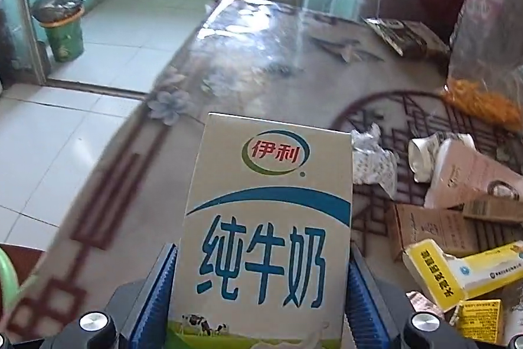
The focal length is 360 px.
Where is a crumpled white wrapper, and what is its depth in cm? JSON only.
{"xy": [372, 162], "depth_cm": 36.2}
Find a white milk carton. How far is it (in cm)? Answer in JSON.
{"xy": [260, 297], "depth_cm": 9.8}
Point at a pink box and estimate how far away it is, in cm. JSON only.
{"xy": [479, 173], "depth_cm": 34.7}
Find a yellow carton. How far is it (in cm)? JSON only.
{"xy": [467, 268], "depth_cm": 27.6}
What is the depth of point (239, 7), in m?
0.680
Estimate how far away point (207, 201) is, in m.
0.108
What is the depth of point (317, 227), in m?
0.107
